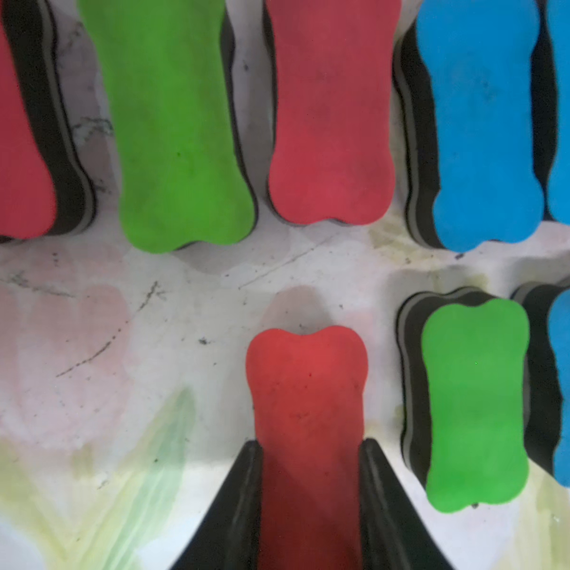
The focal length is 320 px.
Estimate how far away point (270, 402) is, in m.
0.092
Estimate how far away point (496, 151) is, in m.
0.098
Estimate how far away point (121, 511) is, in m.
0.122
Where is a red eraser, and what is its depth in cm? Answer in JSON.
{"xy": [332, 167], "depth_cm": 9.3}
